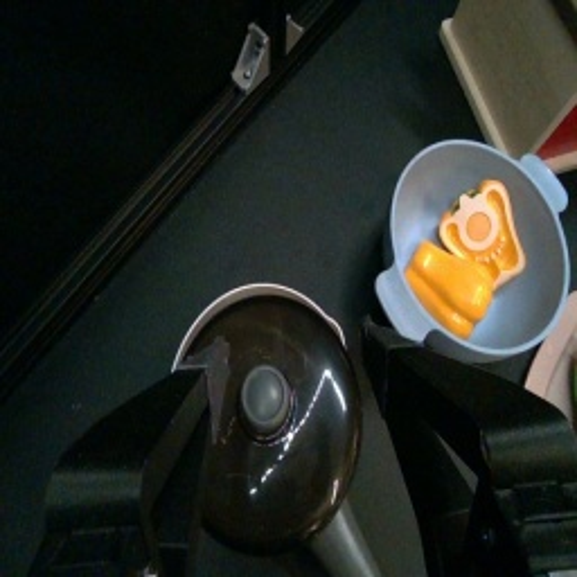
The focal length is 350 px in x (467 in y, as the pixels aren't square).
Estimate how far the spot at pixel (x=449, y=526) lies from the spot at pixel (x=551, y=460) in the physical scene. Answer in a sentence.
Taking depth into account, the spot at pixel (x=551, y=460) and the spot at pixel (x=449, y=526) are 3.8cm apart.

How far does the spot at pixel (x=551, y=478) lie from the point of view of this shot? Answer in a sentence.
The camera sees the spot at pixel (x=551, y=478) at a depth of 7.2cm.

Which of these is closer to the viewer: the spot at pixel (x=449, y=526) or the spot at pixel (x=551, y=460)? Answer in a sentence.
Of the spot at pixel (x=449, y=526) and the spot at pixel (x=551, y=460), the one in front from the camera's view is the spot at pixel (x=551, y=460).

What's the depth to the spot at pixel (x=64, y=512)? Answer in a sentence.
Looking through the camera, the spot at pixel (x=64, y=512) is about 6.9cm away.

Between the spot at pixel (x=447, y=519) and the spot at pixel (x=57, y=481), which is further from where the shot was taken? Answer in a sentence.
Of the spot at pixel (x=57, y=481) and the spot at pixel (x=447, y=519), the one sitting further away is the spot at pixel (x=447, y=519).

